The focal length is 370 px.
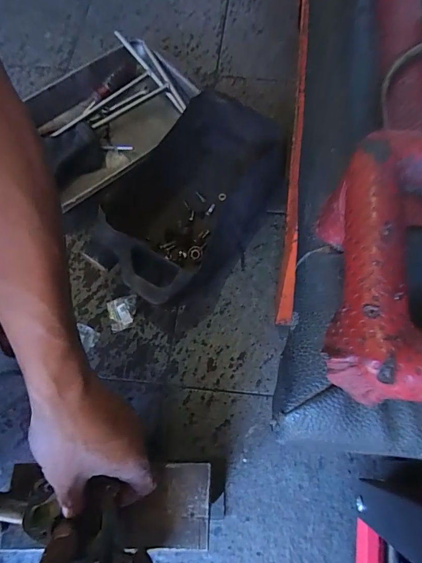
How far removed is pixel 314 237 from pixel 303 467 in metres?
0.40

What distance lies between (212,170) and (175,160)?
0.07 m

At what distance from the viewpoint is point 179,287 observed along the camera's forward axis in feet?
1.65

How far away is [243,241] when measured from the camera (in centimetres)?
58.5

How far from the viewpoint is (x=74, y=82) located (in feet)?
2.38

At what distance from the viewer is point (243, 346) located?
54.2 cm

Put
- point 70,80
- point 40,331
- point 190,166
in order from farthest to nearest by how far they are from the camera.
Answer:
1. point 70,80
2. point 190,166
3. point 40,331

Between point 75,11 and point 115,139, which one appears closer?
point 115,139

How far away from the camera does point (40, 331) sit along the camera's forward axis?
26.5cm

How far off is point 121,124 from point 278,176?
12.23 inches

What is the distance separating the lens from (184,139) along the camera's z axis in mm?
645

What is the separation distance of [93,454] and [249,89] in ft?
2.25

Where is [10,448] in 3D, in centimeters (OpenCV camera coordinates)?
(-26.9, 22.8, 52.4)

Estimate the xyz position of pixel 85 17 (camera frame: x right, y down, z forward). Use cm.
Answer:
(-25.9, -55.7, 85.3)

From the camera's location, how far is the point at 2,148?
0.838ft

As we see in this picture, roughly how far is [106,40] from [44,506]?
0.84 meters

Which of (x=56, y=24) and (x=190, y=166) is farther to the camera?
(x=56, y=24)

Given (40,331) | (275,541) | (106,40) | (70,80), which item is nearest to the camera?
(40,331)

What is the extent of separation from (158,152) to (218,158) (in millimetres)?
104

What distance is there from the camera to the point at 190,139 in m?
0.64

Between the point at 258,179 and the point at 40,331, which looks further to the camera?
the point at 258,179

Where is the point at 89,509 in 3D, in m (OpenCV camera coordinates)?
(-0.103, 0.195, 0.320)

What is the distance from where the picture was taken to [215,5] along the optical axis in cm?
79.4
